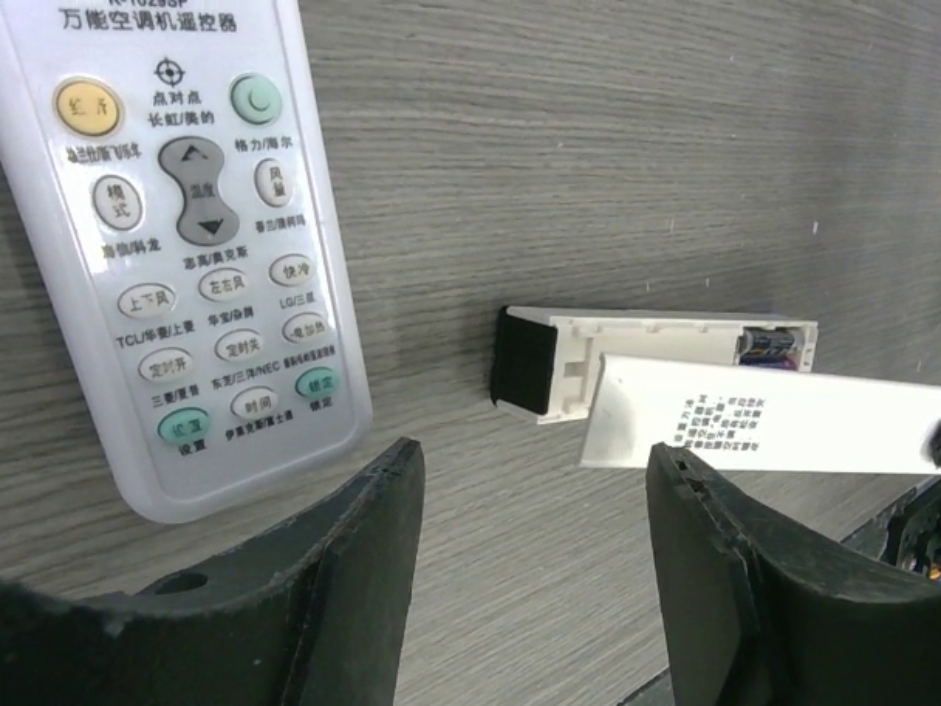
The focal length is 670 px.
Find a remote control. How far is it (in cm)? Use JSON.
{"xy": [146, 93], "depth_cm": 10.4}
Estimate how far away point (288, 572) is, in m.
0.08
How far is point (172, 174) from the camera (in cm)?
10.8
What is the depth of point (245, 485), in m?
0.13
